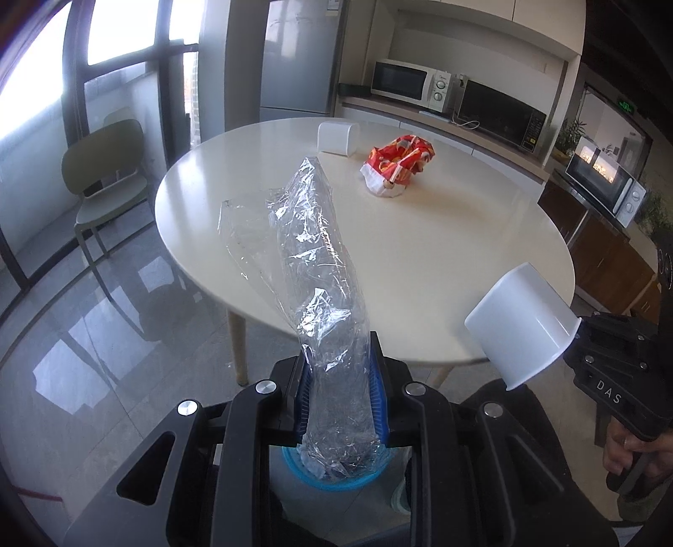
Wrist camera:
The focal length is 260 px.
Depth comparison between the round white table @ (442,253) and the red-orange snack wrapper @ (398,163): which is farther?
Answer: The red-orange snack wrapper is the more distant one.
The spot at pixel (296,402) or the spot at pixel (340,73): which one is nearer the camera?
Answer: The spot at pixel (296,402) is the nearer one.
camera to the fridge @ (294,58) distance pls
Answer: It's about 102.5 centimeters away.
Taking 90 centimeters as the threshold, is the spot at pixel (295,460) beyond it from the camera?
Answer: no
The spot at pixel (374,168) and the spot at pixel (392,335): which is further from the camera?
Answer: The spot at pixel (374,168) is more distant.
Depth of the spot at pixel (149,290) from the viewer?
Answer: About 98.7 centimeters.
